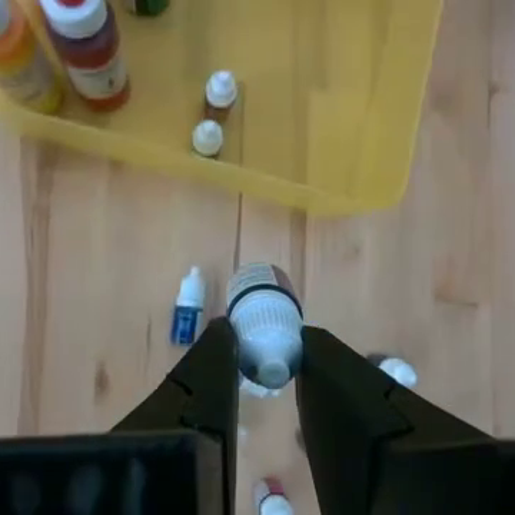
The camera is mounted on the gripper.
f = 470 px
To grasp the small food coloring vial at <263, 318>, the gripper must open about 15 millimeters.
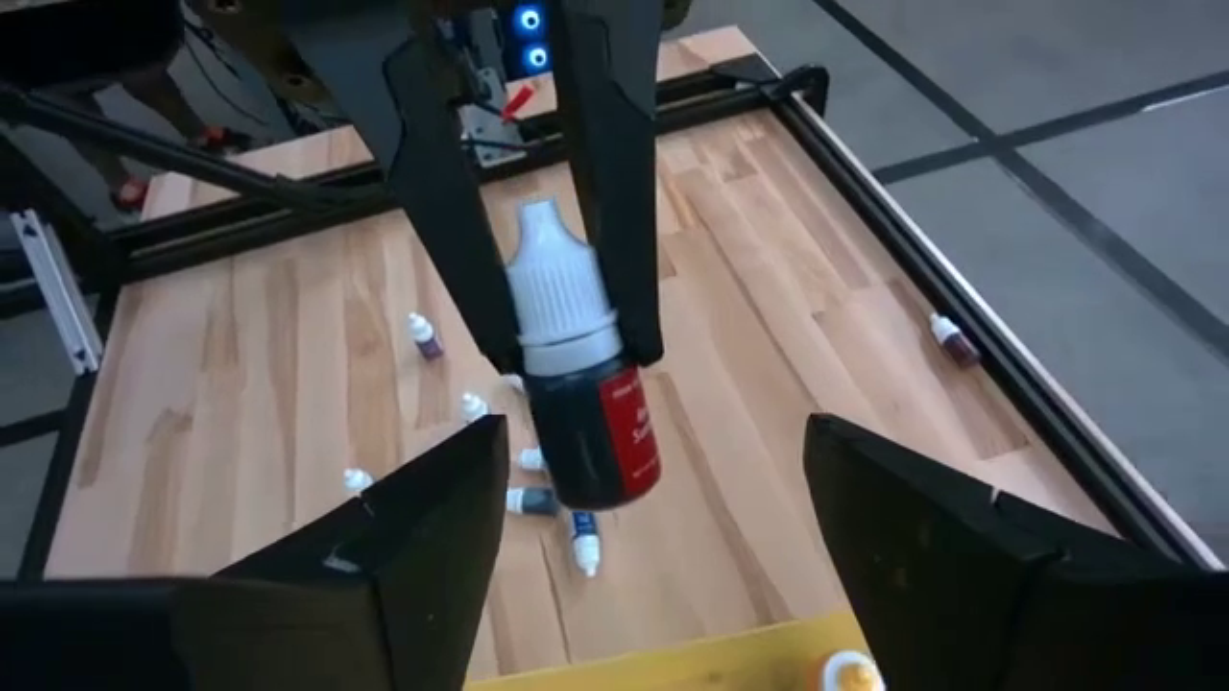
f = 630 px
To grasp the food coloring bottle at <584, 384>, the gripper must open about 15 millimeters.
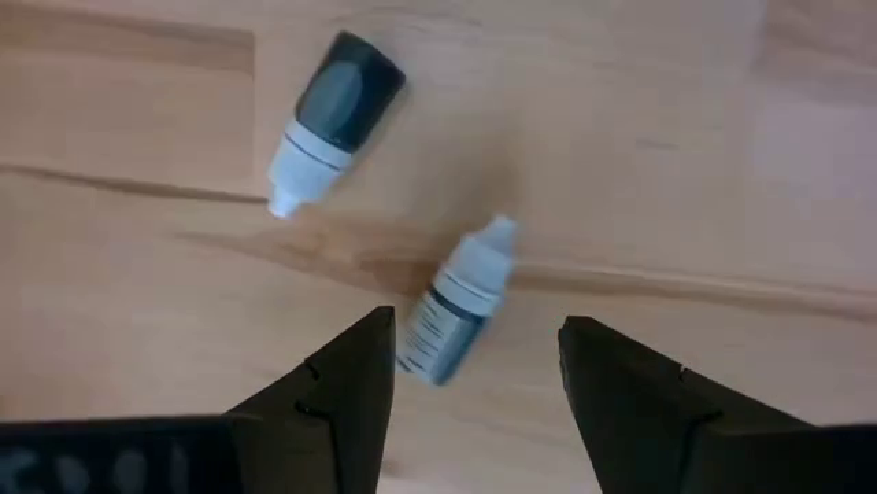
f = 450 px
To grasp the small vial at <455, 301>, the gripper must open about 18 millimeters.
